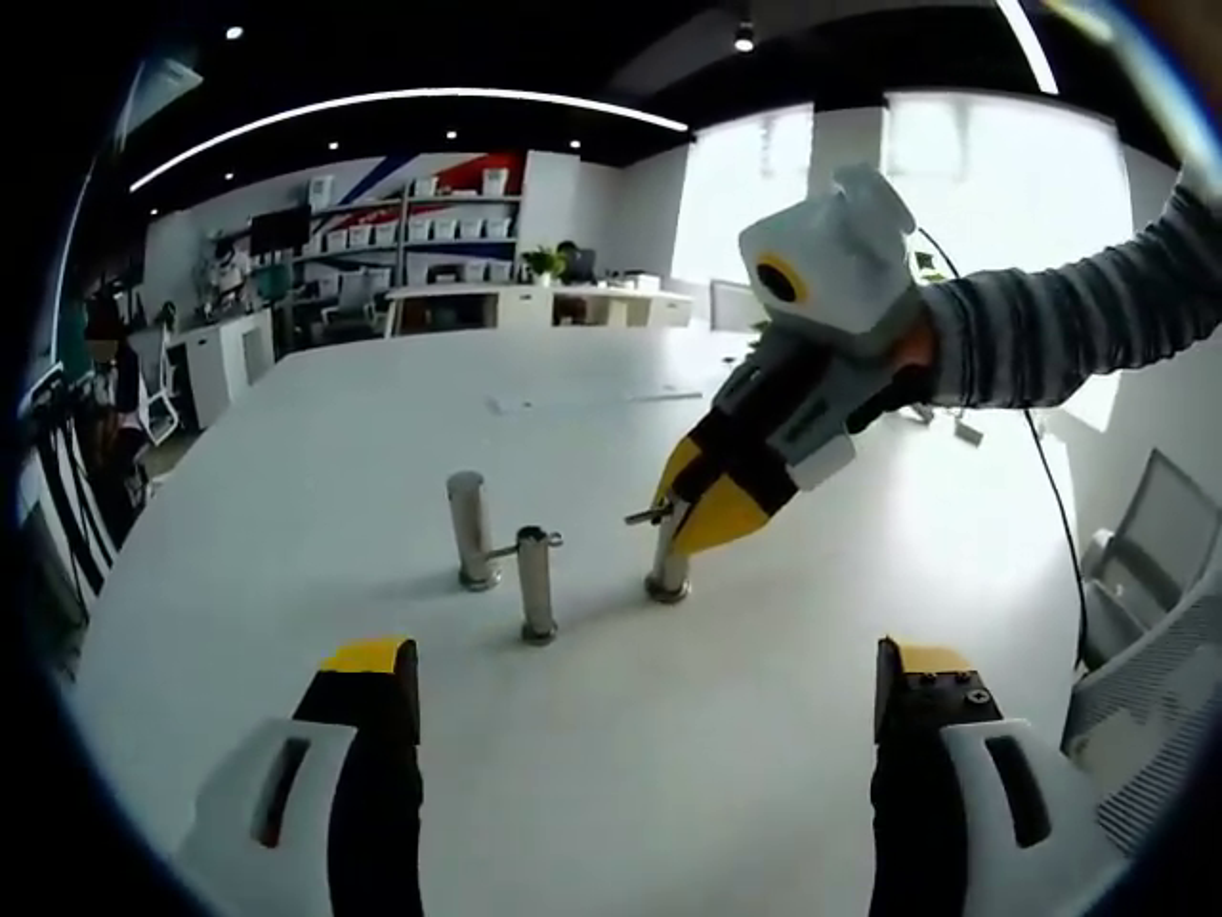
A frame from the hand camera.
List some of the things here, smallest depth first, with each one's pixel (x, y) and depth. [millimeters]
- gray mesh office chair: [734, 306]; 1611 mm
- green potted plant: [545, 264]; 2883 mm
- white storage bin: [358, 235]; 3249 mm
- white storage bin: [426, 186]; 3394 mm
- white storage bin: [495, 180]; 3735 mm
- white storage bin: [468, 228]; 3860 mm
- white storage bin: [472, 272]; 4112 mm

